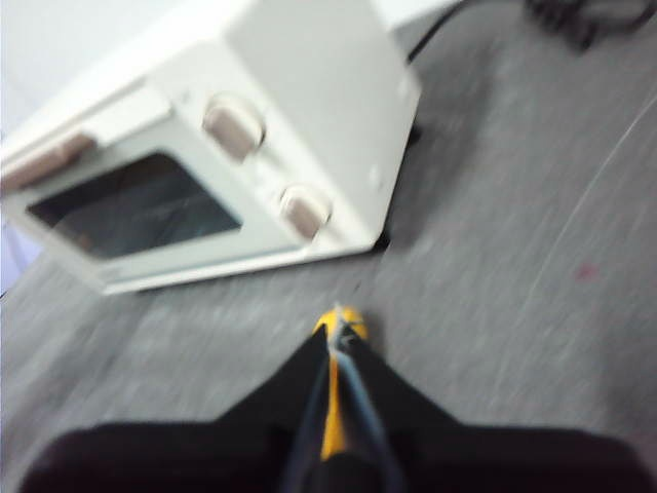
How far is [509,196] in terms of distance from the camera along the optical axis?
0.336m

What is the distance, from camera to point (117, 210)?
378mm

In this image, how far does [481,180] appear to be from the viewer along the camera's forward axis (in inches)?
14.35

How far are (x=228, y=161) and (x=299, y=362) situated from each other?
22.3cm

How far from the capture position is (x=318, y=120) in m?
0.293

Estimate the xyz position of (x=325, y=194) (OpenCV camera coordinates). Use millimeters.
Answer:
(-7, -33, 302)

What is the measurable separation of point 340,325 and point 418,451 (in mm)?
71

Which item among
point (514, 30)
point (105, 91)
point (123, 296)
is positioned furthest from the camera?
point (123, 296)

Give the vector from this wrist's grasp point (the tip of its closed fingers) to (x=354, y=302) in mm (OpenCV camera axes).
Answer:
(14, 17, 210)

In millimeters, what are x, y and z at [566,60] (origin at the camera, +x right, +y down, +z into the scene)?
(207, -167, 420)

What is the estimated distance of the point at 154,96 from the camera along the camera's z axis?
0.273 metres

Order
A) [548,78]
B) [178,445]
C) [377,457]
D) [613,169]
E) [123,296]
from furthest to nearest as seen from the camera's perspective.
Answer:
[123,296] > [548,78] > [613,169] > [377,457] > [178,445]

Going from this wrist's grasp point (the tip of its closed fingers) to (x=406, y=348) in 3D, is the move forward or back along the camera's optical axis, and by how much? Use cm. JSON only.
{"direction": "forward", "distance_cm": 15.8}

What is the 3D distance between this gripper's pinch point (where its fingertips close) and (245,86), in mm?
172

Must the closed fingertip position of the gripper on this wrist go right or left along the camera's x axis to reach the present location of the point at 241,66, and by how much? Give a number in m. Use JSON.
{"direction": "left", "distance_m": 0.050}

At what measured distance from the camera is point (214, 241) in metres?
0.380

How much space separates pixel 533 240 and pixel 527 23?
1.081 feet

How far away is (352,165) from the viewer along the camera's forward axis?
0.317m

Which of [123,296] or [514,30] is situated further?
[123,296]

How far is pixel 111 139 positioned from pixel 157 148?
0.031 meters

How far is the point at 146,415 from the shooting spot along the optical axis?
1.255 feet

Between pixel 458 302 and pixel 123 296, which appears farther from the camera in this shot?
pixel 123 296

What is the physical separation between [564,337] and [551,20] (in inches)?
13.89

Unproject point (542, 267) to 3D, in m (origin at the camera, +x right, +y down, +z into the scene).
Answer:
(0.124, 0.014, 0.281)

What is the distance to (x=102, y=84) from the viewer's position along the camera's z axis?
11.32 inches

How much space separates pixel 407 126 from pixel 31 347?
1.808ft

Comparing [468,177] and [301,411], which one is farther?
[468,177]
